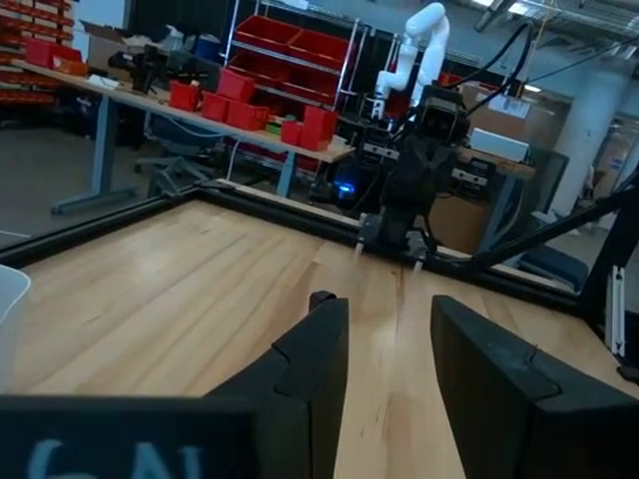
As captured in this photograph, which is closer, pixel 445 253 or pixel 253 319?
pixel 253 319

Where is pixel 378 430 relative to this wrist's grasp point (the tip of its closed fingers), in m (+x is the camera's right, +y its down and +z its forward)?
(0.030, 0.140, 0.249)

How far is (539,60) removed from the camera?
4443mm

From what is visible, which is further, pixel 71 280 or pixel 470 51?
pixel 470 51

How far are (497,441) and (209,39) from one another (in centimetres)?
470.9

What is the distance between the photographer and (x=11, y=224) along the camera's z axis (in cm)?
235.4

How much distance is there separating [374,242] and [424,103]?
25.3 centimetres

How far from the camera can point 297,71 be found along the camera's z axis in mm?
4298

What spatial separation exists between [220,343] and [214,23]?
4543 millimetres

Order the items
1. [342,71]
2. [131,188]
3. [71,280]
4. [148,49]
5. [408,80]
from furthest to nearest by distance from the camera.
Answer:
1. [342,71]
2. [131,188]
3. [148,49]
4. [408,80]
5. [71,280]

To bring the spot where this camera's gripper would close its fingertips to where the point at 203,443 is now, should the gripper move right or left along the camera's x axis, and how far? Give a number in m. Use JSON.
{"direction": "left", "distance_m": 0.029}

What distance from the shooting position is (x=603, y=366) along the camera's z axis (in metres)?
0.563

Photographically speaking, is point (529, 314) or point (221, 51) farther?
point (221, 51)

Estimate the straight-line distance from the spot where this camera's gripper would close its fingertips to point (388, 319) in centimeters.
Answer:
44.9

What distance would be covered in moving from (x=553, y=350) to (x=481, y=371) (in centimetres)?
59.7

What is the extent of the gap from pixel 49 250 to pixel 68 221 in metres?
2.372

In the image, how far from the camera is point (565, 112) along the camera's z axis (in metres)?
4.445

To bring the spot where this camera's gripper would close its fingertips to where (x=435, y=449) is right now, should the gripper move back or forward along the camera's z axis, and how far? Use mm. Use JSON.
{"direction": "forward", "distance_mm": 244}

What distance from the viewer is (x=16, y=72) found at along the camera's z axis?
415.3 cm

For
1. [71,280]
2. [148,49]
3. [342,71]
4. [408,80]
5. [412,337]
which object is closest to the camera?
[71,280]

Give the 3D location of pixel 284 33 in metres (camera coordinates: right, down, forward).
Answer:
(-0.330, -1.970, 4.174)

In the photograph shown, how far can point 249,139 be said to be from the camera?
2.223 meters

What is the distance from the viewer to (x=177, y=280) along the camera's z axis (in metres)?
0.511

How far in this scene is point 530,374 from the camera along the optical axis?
0.209ft

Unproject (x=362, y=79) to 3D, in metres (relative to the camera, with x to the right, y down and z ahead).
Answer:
(0.437, -1.597, 4.275)

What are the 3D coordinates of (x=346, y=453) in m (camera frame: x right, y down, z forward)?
(0.021, 0.164, 0.328)

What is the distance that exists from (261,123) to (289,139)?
0.296 metres
